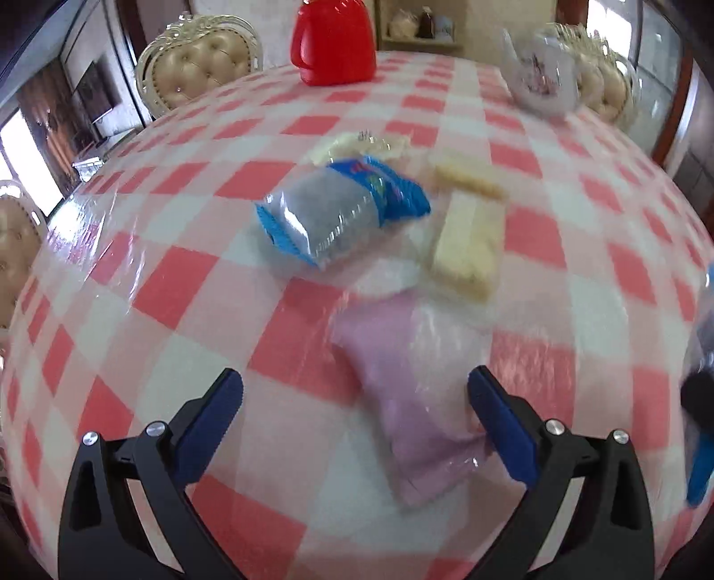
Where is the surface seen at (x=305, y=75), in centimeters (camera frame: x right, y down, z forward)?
(-8.7, -37.9, 36.0)

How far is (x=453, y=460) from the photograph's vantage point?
0.316 ft

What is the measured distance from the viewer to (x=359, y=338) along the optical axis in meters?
0.130

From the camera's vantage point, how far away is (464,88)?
1.154 ft

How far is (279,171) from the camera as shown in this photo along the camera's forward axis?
0.215 metres

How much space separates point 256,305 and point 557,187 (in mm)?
271

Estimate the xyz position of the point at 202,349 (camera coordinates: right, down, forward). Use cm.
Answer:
(-8.3, 3.0, 13.0)

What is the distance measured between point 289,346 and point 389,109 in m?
0.308

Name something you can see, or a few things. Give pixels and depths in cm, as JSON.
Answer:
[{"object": "wafer packs", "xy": [468, 240], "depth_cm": 13.7}, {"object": "table", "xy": [133, 312], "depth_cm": 14.6}, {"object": "pink packet", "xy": [410, 401], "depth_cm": 11.3}]

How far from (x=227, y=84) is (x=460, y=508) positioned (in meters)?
0.872

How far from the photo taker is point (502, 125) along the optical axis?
0.264 meters

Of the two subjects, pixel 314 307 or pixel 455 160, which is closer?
pixel 314 307

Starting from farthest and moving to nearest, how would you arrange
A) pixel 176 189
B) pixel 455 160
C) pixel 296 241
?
pixel 176 189
pixel 455 160
pixel 296 241

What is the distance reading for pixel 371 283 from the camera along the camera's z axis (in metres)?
0.146

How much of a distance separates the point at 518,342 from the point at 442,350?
0.042 meters

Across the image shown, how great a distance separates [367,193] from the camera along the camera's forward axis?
0.134 m

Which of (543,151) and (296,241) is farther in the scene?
(543,151)

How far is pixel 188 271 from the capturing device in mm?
161
